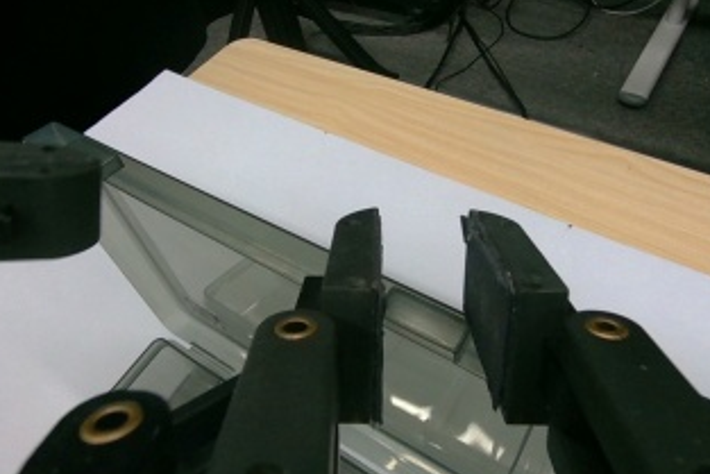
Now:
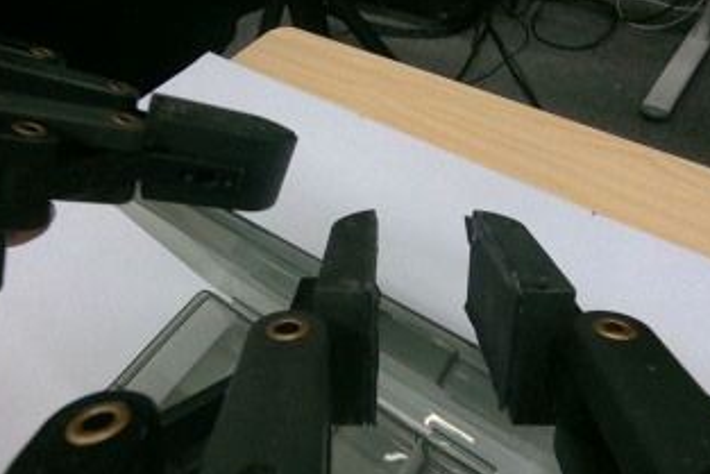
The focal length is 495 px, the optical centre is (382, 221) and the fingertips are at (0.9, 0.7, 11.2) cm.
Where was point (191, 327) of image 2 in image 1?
[156, 370]
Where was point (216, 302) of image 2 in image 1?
[173, 350]
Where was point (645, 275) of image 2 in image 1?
[625, 289]
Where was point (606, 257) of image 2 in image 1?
[585, 272]
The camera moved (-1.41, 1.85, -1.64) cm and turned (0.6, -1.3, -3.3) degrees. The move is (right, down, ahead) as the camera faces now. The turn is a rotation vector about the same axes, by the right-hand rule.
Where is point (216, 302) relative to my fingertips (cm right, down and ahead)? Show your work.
In image 1: (173, 350)
Lens distortion: small
With the camera's turn undone = (173, 350) rotated by (-0.6, 1.3, 3.3) degrees = (178, 342)
Shift in y = 342 - 302 = 40 px
Pixels from centre = 342 - 221 = 121 px
Depth = (focal length * move down - pixels from centre * move ahead) / shift = (495 * 1.85 - 121 * (-1.64)) / 40 = (915.75 - (-198.44)) / 40 = 1114.19 / 40 = 27.9 cm
Right of the camera = (x - centre x) * depth / focal length = (216 - 382) * 27.9 / 495 = -9.4 cm
Down from the camera = (y - centre y) * depth / focal length = (302 - 221) * 27.9 / 495 = 4.6 cm
Offset = (right, down, depth) - fingertips = (-9.4, 4.6, 27.9) - (0.9, 0.7, 11.2) = (-10.3, 3.9, 16.7) cm
Would the fingertips close on that exact spot? no
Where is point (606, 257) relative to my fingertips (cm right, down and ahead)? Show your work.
In image 1: (585, 272)
Lens distortion: small
With the camera's turn undone = (585, 272) rotated by (-0.6, 1.3, 3.3) degrees = (595, 290)
Shift in y = 290 - 257 = 33 px
Pixels from centre = 290 - 221 = 69 px
Depth = (focal length * move down - pixels from centre * move ahead) / shift = (495 * 1.85 - 69 * (-1.64)) / 33 = (915.75 - (-113.16)) / 33 = 1028.91 / 33 = 31.2 cm
Right of the camera = (x - centre x) * depth / focal length = (606 - 382) * 31.2 / 495 = 14.1 cm
Down from the camera = (y - centre y) * depth / focal length = (257 - 221) * 31.2 / 495 = 2.3 cm
Offset = (right, down, depth) - fingertips = (14.1, 2.3, 31.2) - (0.9, 0.7, 11.2) = (13.2, 1.6, 20.0) cm
Would the fingertips close on that exact spot? no
